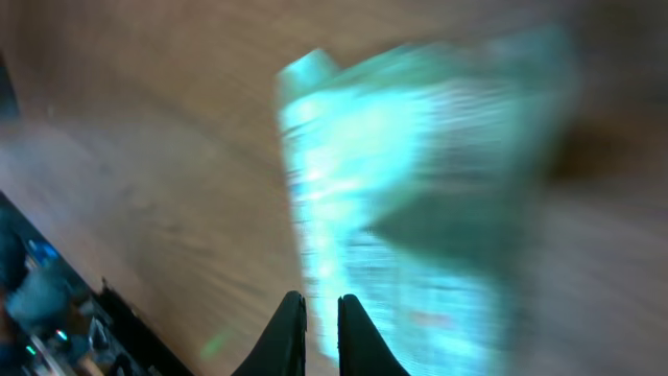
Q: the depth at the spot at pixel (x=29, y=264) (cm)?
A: 139.0 cm
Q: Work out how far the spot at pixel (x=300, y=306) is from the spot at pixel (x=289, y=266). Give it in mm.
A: 100 mm
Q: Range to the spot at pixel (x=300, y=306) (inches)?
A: 3.2 in
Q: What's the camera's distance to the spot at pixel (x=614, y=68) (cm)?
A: 8.0 cm
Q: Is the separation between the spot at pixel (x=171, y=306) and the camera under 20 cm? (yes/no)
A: no
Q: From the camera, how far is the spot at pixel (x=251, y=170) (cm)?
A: 16.9 cm
